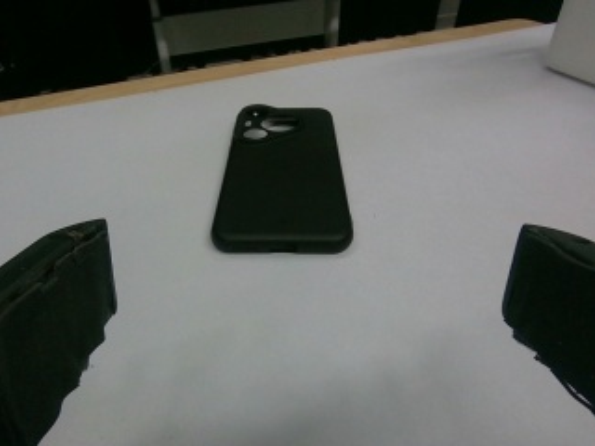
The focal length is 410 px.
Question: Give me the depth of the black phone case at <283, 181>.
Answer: 25.5 cm.

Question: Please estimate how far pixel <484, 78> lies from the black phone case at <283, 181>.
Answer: 27.9 cm.

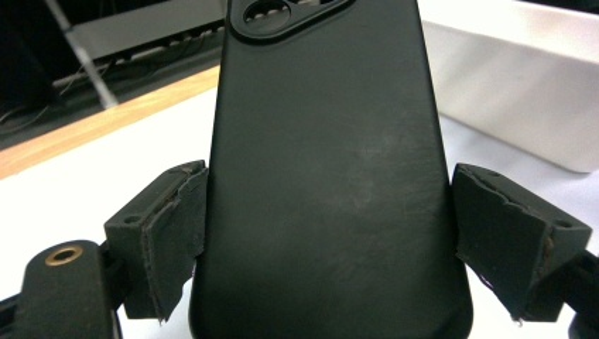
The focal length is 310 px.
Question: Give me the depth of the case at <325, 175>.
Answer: 8.5 cm.

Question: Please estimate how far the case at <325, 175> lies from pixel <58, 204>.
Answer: 29.9 cm.

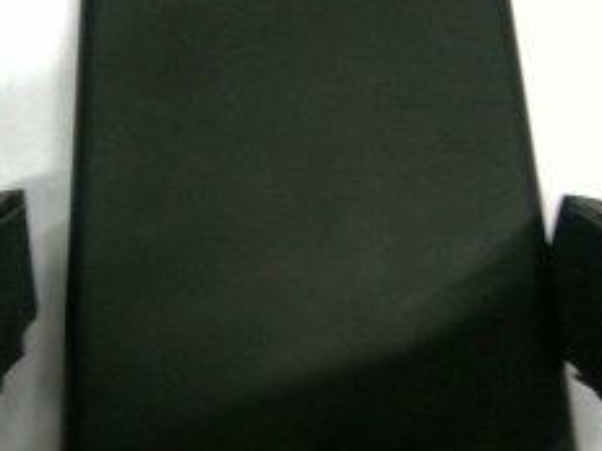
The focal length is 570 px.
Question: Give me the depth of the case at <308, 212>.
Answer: 9.0 cm.

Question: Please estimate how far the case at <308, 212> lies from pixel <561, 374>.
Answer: 4.3 cm.

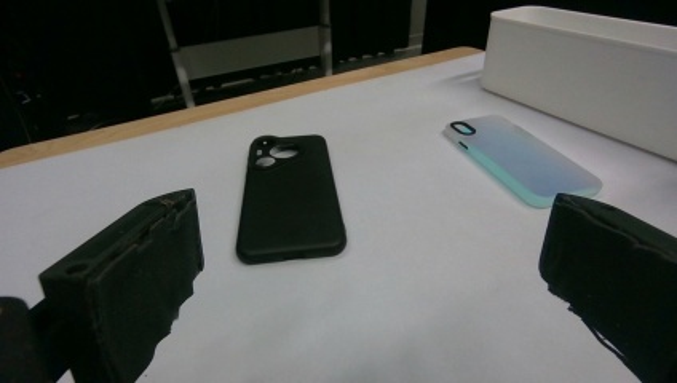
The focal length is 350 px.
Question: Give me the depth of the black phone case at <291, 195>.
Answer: 28.3 cm.

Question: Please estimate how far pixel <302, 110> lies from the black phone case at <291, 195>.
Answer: 18.4 cm.

